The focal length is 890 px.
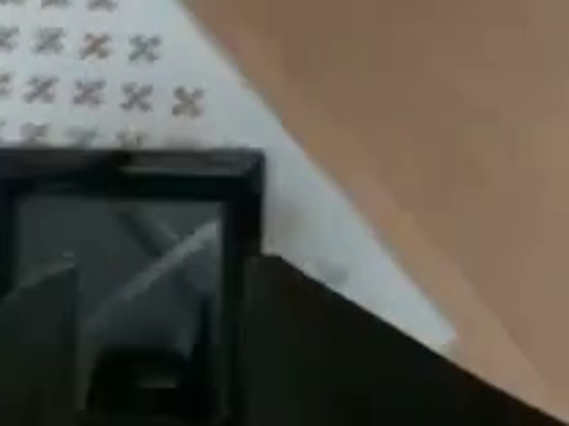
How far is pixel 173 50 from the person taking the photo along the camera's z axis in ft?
0.646

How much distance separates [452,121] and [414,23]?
38 mm

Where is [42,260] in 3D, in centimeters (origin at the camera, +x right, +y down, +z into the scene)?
(-4.8, 1.0, 17.5)

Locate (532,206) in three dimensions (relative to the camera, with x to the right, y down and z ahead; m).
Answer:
(0.079, -0.003, 0.323)

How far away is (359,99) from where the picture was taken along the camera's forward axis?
0.333 meters

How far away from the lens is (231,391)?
168 mm

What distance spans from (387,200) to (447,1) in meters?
0.075

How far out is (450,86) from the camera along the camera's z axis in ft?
1.084

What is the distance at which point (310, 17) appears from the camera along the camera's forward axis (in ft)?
1.108

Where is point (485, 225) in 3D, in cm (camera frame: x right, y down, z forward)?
(6.5, 0.3, 32.4)

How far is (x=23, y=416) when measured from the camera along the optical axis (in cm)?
6.7

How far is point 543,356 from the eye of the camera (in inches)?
12.49

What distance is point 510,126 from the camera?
32.7cm

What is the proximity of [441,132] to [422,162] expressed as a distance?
0.041 feet

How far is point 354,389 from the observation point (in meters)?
0.078
